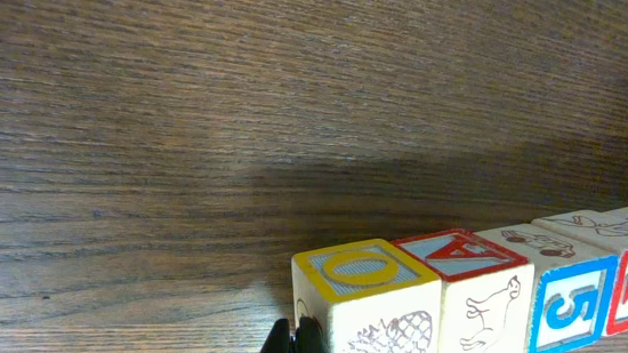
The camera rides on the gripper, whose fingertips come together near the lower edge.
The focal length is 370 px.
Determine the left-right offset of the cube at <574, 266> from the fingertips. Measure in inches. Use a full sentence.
Lining my fingers up with the cube at <574, 266> takes a sideways move of 3.1 in right.
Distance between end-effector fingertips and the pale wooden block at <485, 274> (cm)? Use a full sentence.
Measured from the fingertips, the pale wooden block at <485, 274> is 5.1 cm away.
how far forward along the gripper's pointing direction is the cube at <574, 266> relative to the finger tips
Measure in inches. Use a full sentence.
For the fingertips to be even with the cube at <574, 266>, the arm must advance 0.6 in.
